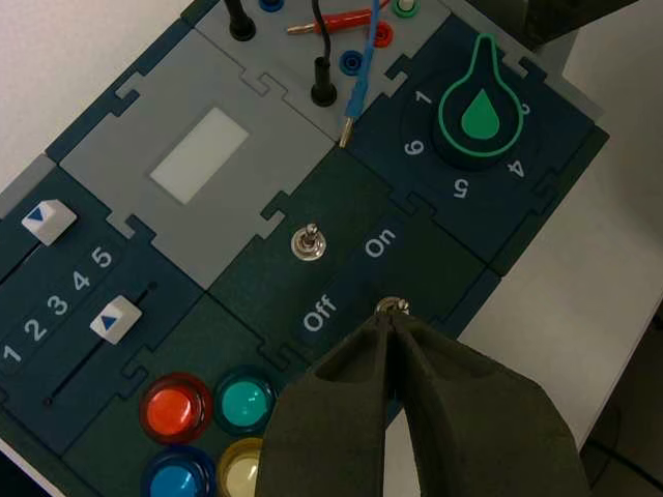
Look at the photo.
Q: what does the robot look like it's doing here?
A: it seems to be using its gripper to work a small metal toggle switch on the panel.
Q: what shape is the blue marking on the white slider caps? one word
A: triangle
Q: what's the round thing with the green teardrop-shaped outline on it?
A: a rotary dial knob
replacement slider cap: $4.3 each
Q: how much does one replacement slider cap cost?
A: one replacement slider cap costs $4.3.
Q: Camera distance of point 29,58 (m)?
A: 0.344 meters
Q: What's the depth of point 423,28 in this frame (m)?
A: 0.242 meters
